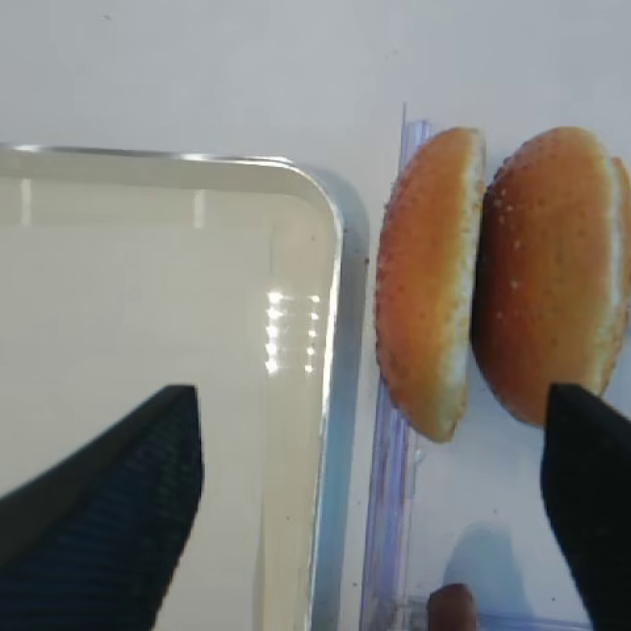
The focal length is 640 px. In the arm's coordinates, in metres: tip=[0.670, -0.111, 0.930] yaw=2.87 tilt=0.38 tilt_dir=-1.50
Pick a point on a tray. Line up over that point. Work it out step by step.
Tray: at (145, 288)
Going straight down, the gripper lands at: (394, 384)
Offset right in the picture ≈ -0.114 m
Offset up in the picture ≈ 0.023 m
Picture right, in the arm's axes = (cos(yaw), sin(yaw)) = (cos(2.87), sin(2.87)) = (-0.963, 0.268)
Picture up, in the arm's axes = (-sin(yaw), cos(yaw)) = (-0.268, -0.963)
Move = offset right * picture right + offset up * picture up = -0.114 * (-0.963, 0.268) + 0.023 * (-0.268, -0.963) = (0.104, -0.053) m
New position = tip + move = (0.670, -0.111) + (0.104, -0.053) = (0.774, -0.164) m
Length of the move = sqrt(0.104^2 + (-0.053)^2) = 0.117 m
Already lined up (within 0.02 m)? 0.117 >= 0.02, so no
